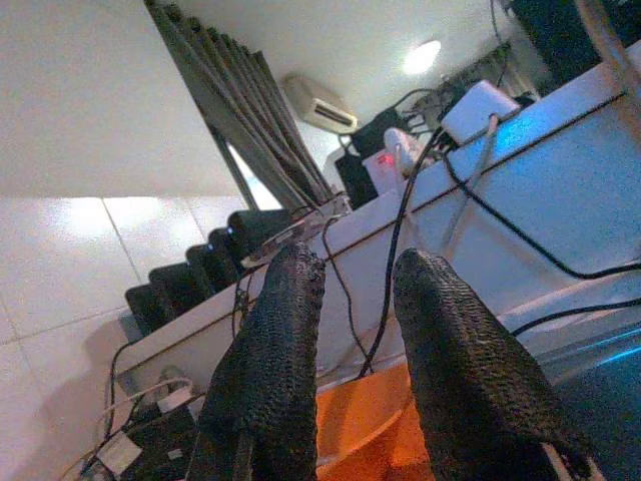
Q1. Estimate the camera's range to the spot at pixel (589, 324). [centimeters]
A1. About 40 cm from the camera.

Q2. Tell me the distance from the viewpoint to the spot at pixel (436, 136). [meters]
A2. Roughly 0.47 m.

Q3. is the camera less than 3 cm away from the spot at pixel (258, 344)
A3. No

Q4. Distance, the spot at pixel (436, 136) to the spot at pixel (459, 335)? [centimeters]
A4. Roughly 43 cm in a straight line.

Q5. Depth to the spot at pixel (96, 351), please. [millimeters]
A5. The camera is 737 mm from the spot at pixel (96, 351).

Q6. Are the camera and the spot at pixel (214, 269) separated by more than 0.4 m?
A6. Yes

